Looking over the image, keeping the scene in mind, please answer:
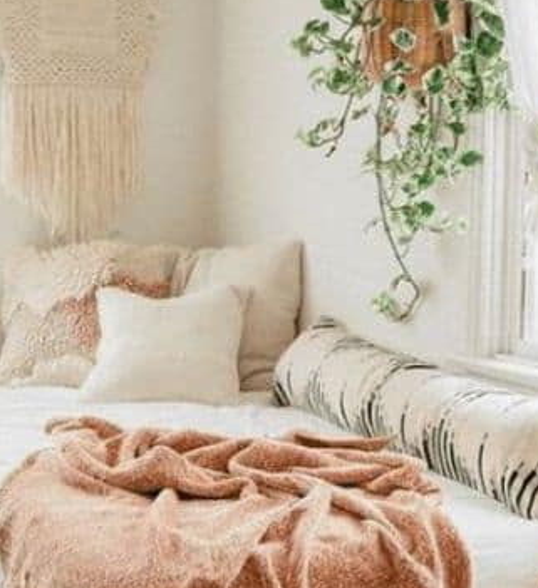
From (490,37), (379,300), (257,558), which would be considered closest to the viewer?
(257,558)

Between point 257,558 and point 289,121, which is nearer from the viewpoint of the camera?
point 257,558

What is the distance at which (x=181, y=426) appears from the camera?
3.18 m

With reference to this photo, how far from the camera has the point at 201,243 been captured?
14.2 feet

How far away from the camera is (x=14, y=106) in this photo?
154 inches

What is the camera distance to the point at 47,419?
3.29 m

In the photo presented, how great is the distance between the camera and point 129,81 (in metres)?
4.09

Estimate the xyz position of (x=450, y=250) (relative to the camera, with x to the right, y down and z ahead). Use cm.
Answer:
(44, -11, 316)

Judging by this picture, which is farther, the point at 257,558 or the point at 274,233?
the point at 274,233

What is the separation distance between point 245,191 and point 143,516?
2.00 metres

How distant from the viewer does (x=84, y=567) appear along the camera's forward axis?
2.13 metres

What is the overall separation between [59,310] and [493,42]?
158 cm

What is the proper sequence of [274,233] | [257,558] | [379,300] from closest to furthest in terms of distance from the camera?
[257,558] → [379,300] → [274,233]

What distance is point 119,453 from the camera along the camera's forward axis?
2.67 metres

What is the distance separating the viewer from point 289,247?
383 centimetres

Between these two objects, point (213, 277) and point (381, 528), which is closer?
point (381, 528)

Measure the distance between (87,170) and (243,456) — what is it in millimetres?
1714

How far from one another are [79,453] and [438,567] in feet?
2.75

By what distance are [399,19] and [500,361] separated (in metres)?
0.83

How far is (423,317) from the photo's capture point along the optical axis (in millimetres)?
3271

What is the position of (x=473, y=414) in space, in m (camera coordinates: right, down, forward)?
(0.43, 0.25, 2.68)

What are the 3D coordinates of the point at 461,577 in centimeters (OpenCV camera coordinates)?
(33, 49, 218)

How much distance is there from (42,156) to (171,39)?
612 millimetres
